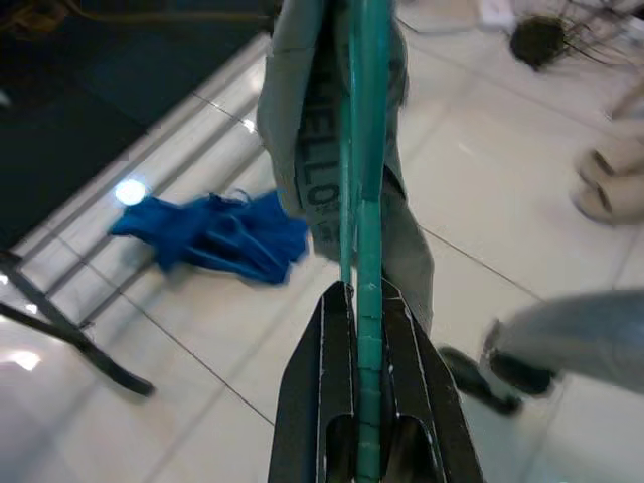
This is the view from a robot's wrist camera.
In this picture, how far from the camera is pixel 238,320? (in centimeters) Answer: 92.3
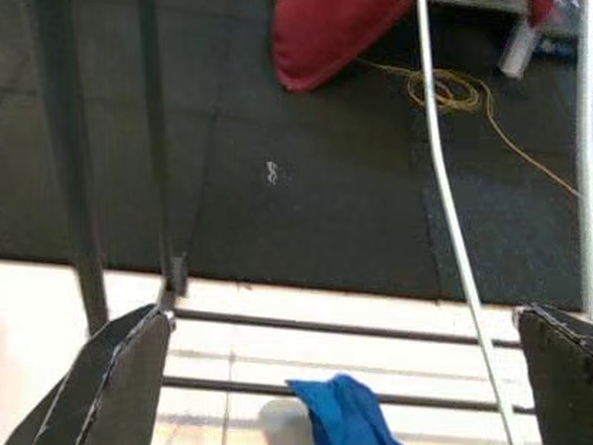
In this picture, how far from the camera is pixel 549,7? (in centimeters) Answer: 125.9
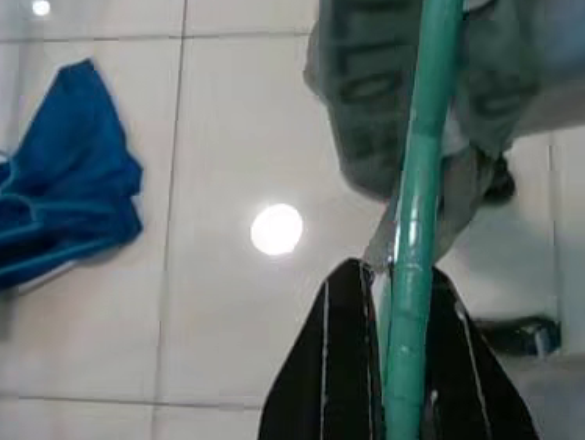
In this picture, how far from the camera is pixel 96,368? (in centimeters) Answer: 95.3
